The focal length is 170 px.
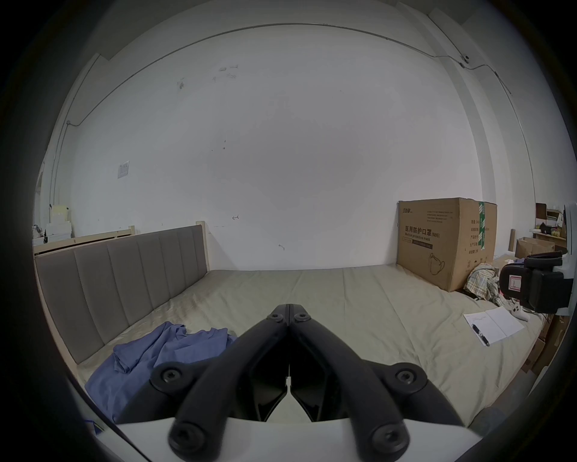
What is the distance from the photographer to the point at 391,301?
25.42 inches

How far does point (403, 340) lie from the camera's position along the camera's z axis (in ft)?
1.29

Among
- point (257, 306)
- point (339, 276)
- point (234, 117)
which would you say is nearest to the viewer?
point (257, 306)

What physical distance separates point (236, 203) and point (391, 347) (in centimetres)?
121.1

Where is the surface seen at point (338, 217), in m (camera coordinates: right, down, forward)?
(0.351, -0.100, 1.178)

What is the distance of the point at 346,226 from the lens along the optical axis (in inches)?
46.58

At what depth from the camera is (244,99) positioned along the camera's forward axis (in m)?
1.09

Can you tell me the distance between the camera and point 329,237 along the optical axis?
119.6 centimetres

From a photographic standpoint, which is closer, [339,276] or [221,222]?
[339,276]

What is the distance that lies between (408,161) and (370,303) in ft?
3.77

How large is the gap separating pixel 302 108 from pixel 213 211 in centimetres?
104.8

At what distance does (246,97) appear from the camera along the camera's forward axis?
108.5cm

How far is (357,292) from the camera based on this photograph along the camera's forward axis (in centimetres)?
78.9

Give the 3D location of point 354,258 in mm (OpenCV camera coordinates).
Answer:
(488, 201, 1208)

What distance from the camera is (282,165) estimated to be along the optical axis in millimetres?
1149

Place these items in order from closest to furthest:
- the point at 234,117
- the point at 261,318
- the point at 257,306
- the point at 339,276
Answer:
the point at 261,318 → the point at 257,306 → the point at 339,276 → the point at 234,117

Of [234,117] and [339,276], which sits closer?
[339,276]

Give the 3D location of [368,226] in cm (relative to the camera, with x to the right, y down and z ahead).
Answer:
(59.3, -3.7, 117.7)

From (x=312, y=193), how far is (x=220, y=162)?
730mm

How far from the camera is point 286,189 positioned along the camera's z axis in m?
1.17

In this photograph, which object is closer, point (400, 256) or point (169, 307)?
point (169, 307)

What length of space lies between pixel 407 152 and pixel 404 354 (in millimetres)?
1394

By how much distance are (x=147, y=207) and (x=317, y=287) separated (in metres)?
1.60
